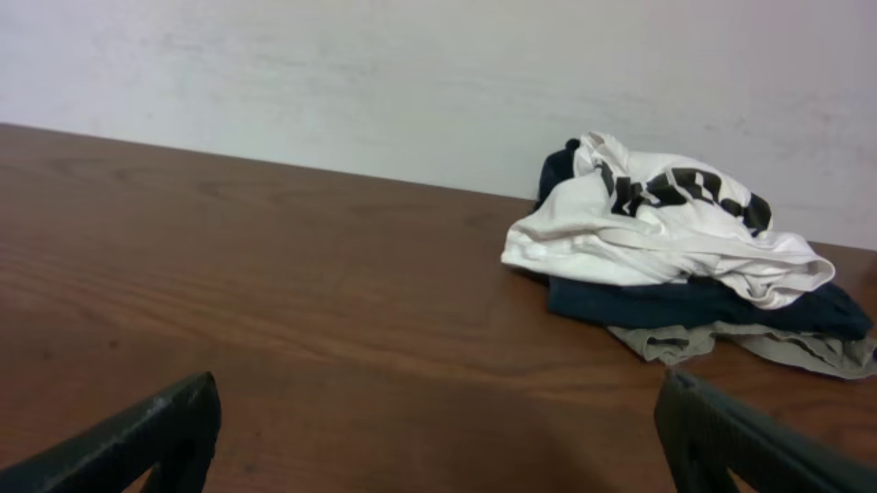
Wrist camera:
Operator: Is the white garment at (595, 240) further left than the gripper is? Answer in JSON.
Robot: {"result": false}
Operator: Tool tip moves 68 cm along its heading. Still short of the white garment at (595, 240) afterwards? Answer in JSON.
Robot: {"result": false}
